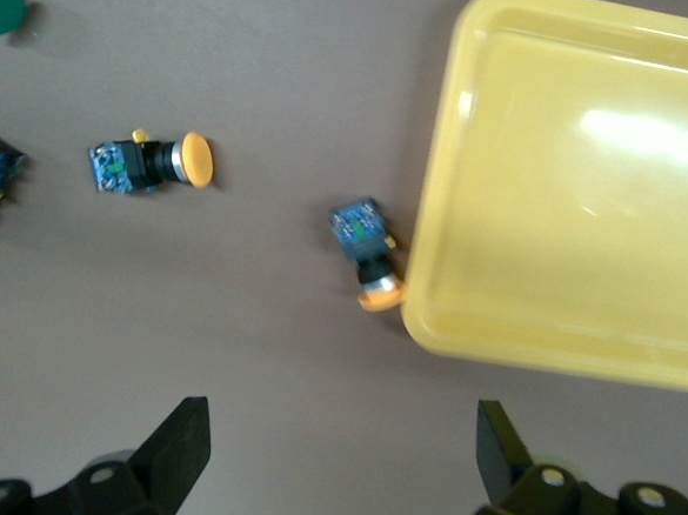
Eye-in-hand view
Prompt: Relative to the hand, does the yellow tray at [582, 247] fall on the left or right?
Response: To bring the tool in line with the yellow tray, nudge it right.

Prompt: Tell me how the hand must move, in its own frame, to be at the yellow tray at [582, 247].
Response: The fingertips will meet the yellow tray at [582, 247] after a gripper-frame move of 7.1 in to the right, 1.3 in up and 8.2 in forward.

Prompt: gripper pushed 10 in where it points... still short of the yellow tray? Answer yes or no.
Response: no

